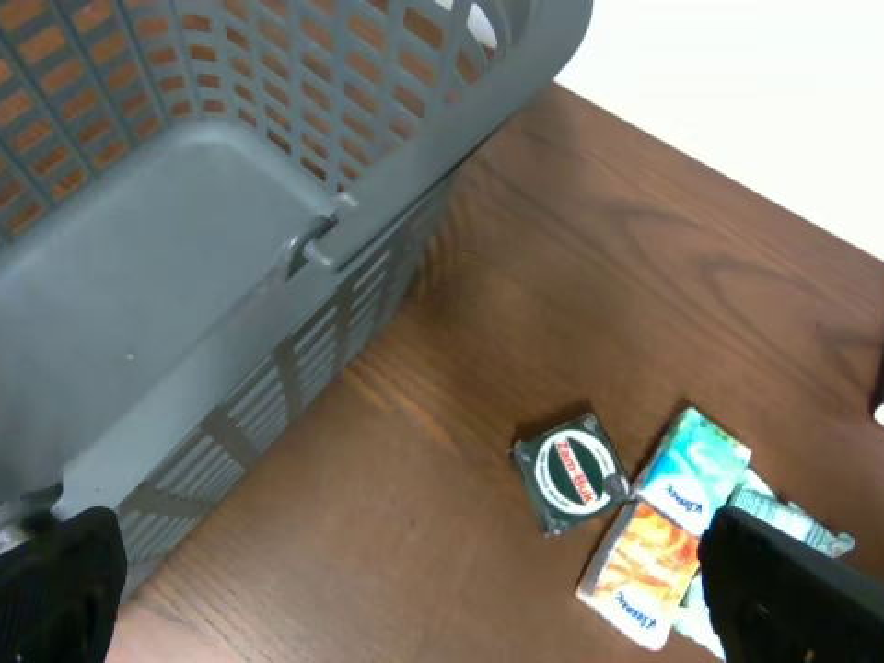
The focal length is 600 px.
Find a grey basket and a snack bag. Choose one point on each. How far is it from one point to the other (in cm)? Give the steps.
Grey basket: at (205, 148), depth ~ 46.8 cm
Snack bag: at (643, 568), depth ~ 37.5 cm
Difference in the image plane ~ 42.5 cm
Depth difference = 46.8 - 37.5 = 9.3 cm
Straight-line distance = sqrt(difference in the image plane**2 + depth difference**2) = sqrt(42.5**2 + 9.3**2) = 43.5 cm
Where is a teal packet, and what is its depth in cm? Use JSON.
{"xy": [687, 481], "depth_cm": 39.7}
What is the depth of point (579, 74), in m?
0.541
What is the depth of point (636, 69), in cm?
50.6
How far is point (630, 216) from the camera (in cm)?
50.9
